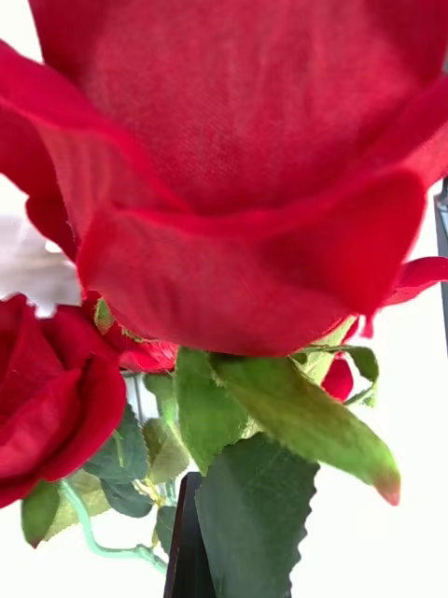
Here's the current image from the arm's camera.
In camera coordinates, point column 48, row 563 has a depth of 0.201 m.
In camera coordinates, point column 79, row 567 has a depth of 0.208 m.
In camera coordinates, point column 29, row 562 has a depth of 0.197 m.
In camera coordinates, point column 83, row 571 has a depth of 0.209 m.
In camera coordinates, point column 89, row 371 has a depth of 0.111 m.
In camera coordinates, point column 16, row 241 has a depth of 0.194 m.
